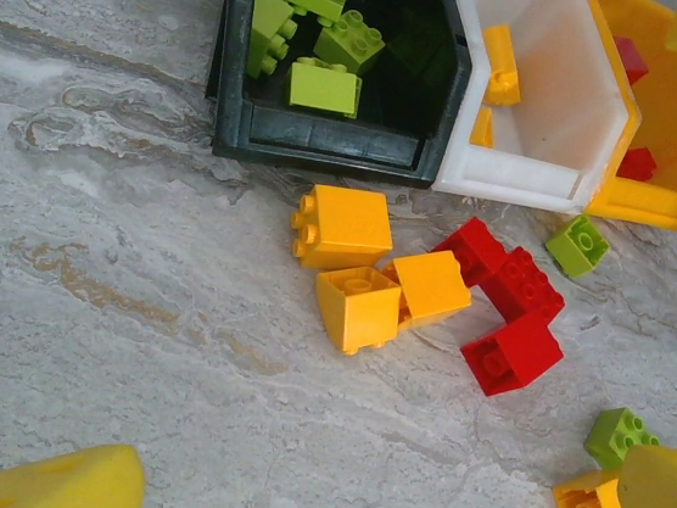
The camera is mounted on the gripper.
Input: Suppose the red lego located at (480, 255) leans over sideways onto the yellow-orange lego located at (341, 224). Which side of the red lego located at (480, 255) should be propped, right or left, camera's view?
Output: left
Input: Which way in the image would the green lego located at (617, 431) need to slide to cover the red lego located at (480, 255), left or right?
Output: left
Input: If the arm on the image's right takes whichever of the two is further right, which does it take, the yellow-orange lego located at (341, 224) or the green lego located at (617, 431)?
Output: the green lego
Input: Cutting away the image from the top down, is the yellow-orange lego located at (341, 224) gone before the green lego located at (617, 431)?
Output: yes
